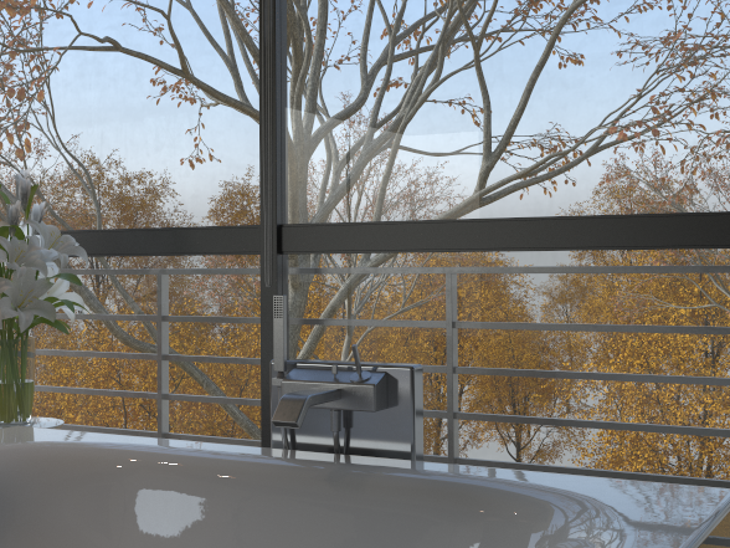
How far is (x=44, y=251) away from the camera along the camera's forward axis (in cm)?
326

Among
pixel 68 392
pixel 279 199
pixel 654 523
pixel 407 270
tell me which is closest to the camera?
pixel 654 523

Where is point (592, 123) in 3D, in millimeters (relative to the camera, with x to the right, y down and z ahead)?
(957, -634, 4653)

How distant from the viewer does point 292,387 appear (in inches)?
106

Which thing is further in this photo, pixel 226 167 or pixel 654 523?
pixel 226 167

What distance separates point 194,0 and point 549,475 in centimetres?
401

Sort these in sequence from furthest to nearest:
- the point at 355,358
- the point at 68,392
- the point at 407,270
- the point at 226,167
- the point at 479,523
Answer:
the point at 68,392 → the point at 407,270 → the point at 226,167 → the point at 355,358 → the point at 479,523

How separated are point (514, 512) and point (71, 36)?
471cm

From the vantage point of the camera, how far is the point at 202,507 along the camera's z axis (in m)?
2.58

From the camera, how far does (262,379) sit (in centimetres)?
342

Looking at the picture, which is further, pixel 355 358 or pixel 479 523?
pixel 355 358

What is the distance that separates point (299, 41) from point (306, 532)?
14.0 metres

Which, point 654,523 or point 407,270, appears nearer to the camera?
point 654,523

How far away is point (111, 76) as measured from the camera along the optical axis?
586 cm

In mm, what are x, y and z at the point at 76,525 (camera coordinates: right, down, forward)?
(-706, 612, 2695)

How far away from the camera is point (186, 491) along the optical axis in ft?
8.58

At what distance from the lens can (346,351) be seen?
41583mm

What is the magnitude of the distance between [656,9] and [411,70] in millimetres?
1084

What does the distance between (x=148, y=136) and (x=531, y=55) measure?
6.91ft

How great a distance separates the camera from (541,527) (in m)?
2.15

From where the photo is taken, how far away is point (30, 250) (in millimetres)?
3196

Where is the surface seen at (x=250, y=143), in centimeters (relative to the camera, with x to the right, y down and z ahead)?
(-56, -64, 533)

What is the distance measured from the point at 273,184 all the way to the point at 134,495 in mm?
1122
